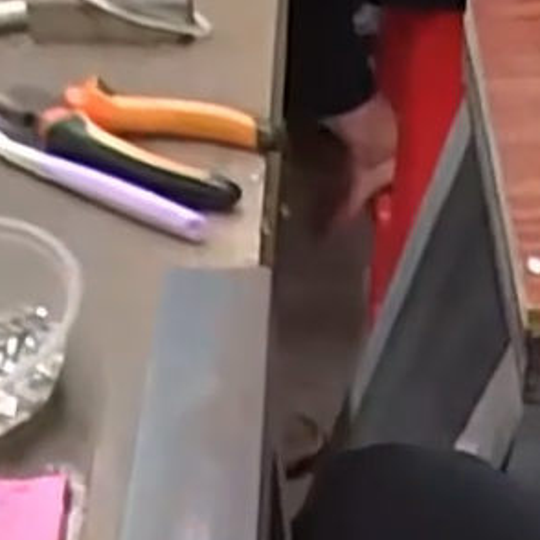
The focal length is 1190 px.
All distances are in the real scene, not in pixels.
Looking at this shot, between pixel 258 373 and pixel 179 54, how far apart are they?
268 millimetres

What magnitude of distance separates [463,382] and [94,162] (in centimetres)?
46.9

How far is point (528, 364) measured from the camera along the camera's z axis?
1.903ft

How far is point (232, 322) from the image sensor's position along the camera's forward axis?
49.6 centimetres

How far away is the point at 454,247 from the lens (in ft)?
2.862

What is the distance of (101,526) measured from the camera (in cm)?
43.4

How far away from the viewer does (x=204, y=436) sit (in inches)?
17.82

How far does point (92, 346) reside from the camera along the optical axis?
1.608ft

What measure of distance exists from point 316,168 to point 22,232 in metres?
0.978

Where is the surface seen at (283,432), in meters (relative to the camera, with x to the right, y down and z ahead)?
(0.015, 0.179, 1.313)

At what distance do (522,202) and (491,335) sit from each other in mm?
338

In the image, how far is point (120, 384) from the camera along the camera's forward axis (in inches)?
18.84

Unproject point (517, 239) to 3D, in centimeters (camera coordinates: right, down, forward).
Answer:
(11.9, -1.5, 58.7)

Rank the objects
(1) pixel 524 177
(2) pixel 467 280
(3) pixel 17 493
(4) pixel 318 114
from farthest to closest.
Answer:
1. (4) pixel 318 114
2. (2) pixel 467 280
3. (1) pixel 524 177
4. (3) pixel 17 493

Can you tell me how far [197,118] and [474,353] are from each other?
16.24 inches

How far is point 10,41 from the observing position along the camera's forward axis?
2.314 feet

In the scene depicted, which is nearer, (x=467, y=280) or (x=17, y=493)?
(x=17, y=493)

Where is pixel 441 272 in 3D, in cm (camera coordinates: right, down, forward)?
(12.6, 0.2, 88.9)

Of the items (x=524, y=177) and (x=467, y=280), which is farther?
(x=467, y=280)

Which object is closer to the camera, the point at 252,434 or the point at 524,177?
the point at 252,434

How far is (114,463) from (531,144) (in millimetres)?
307

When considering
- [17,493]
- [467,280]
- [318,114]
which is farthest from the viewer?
[318,114]

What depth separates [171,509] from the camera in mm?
425
